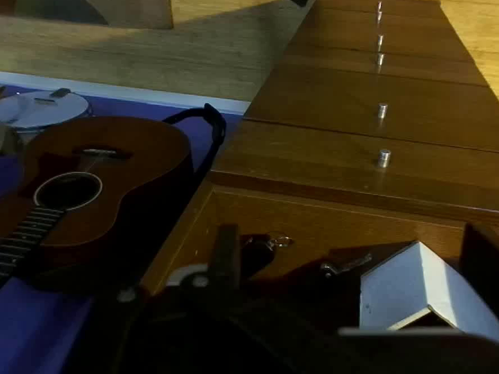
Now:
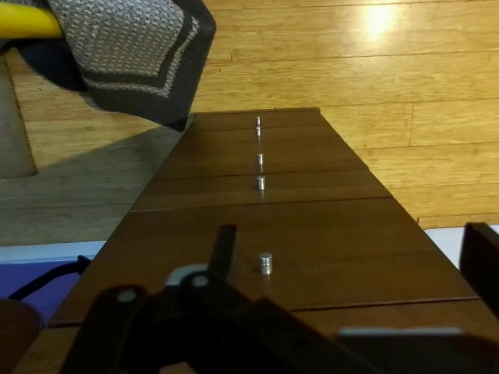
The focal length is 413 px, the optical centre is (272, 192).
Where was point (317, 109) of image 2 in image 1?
[438, 2]
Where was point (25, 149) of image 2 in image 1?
[166, 4]
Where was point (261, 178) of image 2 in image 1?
[380, 55]
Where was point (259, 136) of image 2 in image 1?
[379, 20]
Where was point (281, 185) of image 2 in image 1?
[396, 63]
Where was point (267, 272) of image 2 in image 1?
[382, 117]
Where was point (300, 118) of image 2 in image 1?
[419, 8]
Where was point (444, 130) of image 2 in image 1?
out of view
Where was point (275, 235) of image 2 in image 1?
[388, 97]
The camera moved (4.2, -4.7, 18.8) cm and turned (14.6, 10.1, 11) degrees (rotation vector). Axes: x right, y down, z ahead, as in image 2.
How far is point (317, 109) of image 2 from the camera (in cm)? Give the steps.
In image 1: (438, 2)
Lens distortion: small
With the camera's turn undone = (438, 2) rotated by (-14.6, -10.1, -11) degrees = (324, 106)
Disparity in x = 324 − 317 = 7 px, too small to triangulate
Depth by eye ≈ 117.8 cm
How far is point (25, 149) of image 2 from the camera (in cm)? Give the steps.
In image 1: (166, 4)
Lens distortion: small
With the camera's turn undone = (166, 4) rotated by (-14.6, -10.1, -11) degrees = (70, 141)
Disparity in x = 70 − 25 = 45 px
Pixels from centre = 70 − 272 = -202 px
Depth = (focal length × move right − pixels from centre × move ahead) / disparity = (413 × 4.2 − (-202) × 18.8) / 45 = (1734.6 − (-3797.6)) / 45 = 5532.2 / 45 = 122.9 cm
